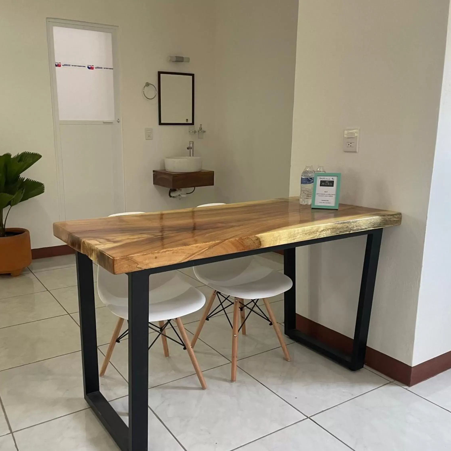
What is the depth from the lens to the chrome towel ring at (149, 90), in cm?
439.5
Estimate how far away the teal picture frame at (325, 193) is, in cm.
205.1
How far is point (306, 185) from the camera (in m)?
2.145
